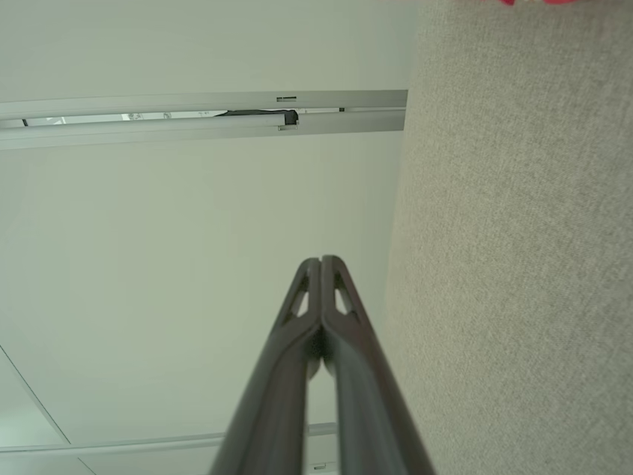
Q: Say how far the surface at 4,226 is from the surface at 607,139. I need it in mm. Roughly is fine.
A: approx 915 mm
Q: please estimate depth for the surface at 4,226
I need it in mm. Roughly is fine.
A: It's roughly 695 mm from the lens.
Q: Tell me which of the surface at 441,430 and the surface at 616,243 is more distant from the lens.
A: The surface at 441,430 is the farther one.
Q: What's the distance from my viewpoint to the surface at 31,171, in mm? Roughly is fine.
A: The camera is 651 mm from the surface at 31,171.
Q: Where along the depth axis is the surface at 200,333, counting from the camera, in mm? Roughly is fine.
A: The depth is 900 mm.
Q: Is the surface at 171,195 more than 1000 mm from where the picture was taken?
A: no
